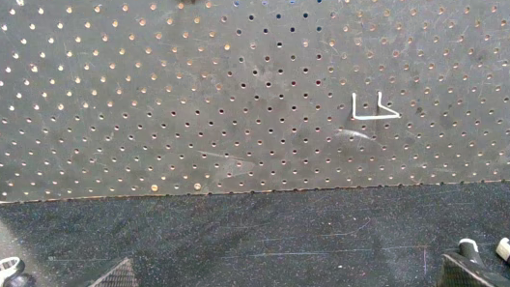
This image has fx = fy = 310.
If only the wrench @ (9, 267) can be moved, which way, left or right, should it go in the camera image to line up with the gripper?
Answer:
right
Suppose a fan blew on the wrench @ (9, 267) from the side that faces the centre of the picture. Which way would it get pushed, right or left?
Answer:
left
